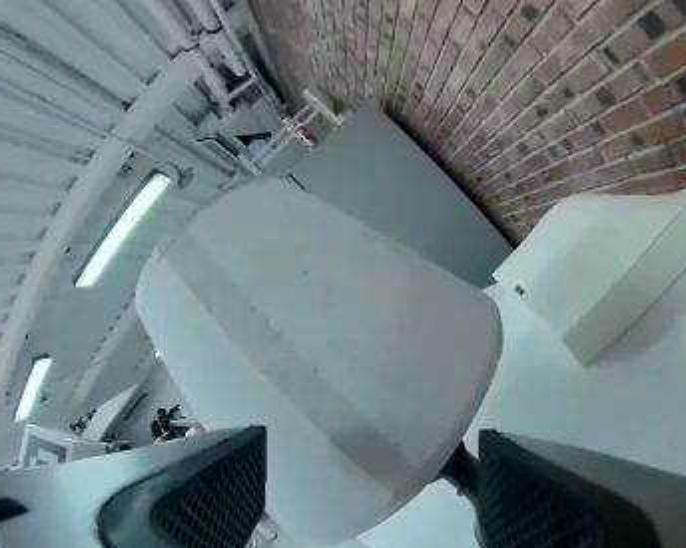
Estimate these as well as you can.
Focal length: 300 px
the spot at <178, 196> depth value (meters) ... 3.2
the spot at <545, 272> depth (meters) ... 0.4
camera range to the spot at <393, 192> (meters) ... 1.3
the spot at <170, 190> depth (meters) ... 3.0
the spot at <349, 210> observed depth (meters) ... 1.3
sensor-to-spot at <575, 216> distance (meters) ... 0.5
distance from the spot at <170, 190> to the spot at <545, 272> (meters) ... 3.5
